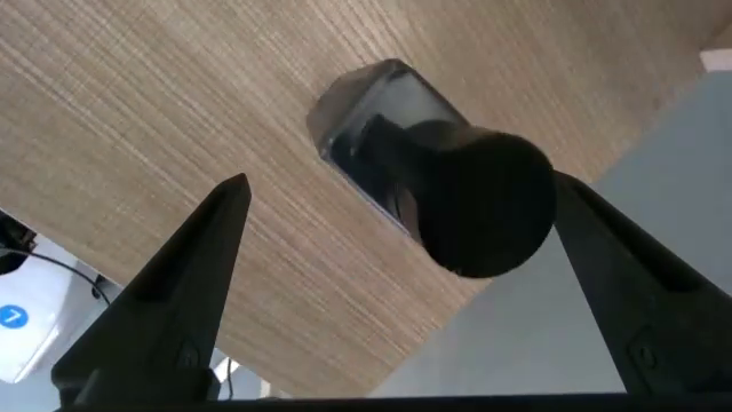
Q: If you stretched a string from point (211, 279) straight to point (122, 307), how long would it be? Round it. Tell me briefly.
A: Looks like 2 cm.
Q: If you stretched a string from point (193, 254) straight to point (89, 373), how long would it be? Round it. Tell me briefly.
A: Looks like 3 cm.
Q: If you stretched a string from point (158, 264) straight to point (643, 357), how long would it be? Round it. Tell me briefly.
A: Looks like 11 cm.
Q: What depth does the camera see point (122, 307) at? Round it. Tell me briefly.
A: Point (122, 307) sits about 7 cm away.
Q: Hey, which is nearer the camera, point (169, 258) or point (89, 373)? Tell me briefly.
A: Point (89, 373) is closest.
